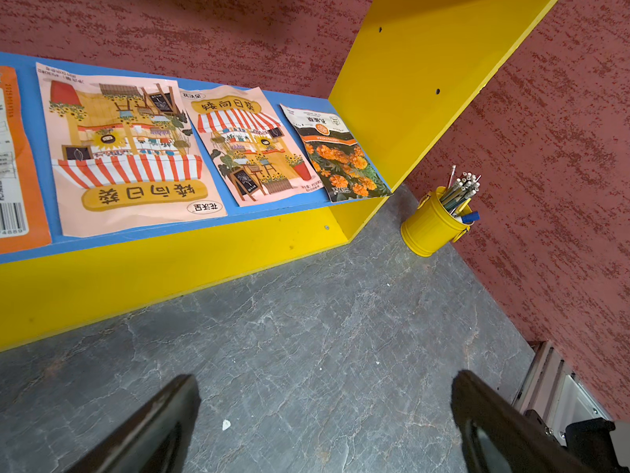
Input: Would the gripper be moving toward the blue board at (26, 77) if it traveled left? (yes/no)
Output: yes
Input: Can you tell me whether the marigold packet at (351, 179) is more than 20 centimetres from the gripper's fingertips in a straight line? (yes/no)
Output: yes
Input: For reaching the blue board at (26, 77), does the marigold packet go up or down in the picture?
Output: up
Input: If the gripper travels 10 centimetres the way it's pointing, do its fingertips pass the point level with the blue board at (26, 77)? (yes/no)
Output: no
